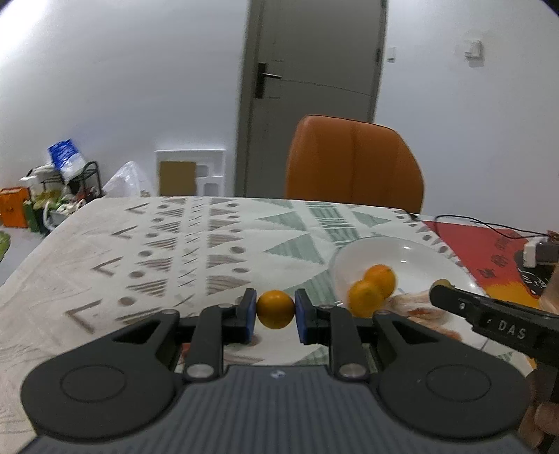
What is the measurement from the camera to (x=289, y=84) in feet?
4.693

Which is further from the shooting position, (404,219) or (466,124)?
(466,124)

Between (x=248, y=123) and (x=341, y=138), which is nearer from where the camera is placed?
(x=341, y=138)

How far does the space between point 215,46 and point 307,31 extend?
0.576 m

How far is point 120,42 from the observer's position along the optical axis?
109.6 centimetres

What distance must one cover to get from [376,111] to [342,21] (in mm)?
678

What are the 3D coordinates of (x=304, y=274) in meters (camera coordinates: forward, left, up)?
(0.314, -0.033, -0.051)

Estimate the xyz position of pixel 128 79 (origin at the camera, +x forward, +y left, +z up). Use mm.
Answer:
(1250, 958, 989)

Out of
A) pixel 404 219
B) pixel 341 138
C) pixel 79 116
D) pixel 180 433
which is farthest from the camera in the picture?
pixel 79 116

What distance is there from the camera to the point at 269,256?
0.341 m

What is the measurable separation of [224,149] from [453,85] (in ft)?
4.508

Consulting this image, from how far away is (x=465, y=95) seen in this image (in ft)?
2.527

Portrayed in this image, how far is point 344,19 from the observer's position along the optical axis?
3.998 feet

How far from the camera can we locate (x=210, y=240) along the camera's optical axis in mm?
358

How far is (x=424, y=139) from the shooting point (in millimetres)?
1111

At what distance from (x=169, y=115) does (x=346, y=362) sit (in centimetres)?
172.2

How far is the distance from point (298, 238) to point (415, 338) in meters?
0.309

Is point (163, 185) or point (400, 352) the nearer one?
point (400, 352)

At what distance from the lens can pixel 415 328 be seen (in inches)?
3.21

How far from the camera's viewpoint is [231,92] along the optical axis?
1415mm

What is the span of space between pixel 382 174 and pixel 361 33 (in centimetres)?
125.5

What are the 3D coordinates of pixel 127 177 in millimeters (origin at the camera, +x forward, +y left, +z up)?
(1372, 913, 340)

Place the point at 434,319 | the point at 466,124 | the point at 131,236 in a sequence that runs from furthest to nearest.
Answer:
the point at 466,124 > the point at 131,236 > the point at 434,319
